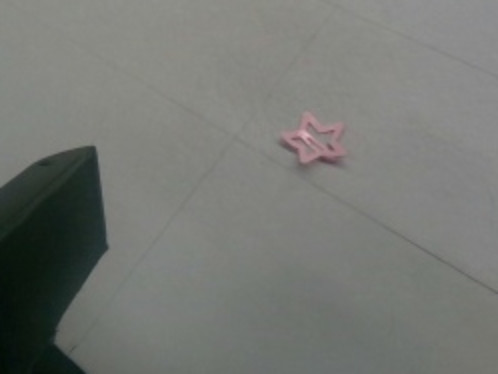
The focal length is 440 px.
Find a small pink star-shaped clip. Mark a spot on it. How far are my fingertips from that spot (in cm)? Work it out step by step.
Where the fingertips would meet: pixel (299, 163), depth ≈ 11.2 cm
Small pink star-shaped clip: pixel (315, 151), depth ≈ 19.6 cm
Ahead = object depth - fingertip depth = 19.6 - 11.2 = 8.4 cm
Right of the fingertips ≈ 1.3 cm
Down from the fingertips ≈ 0.0 cm
Straight-line distance = √(ahead² + right² + down²) = √(8.4² + 1.3² + 0.0²) = 8.5 cm
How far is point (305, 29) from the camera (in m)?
0.227
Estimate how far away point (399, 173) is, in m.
0.189
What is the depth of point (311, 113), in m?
0.205
